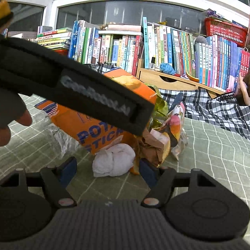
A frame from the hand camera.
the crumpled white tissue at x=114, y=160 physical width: 46 mm
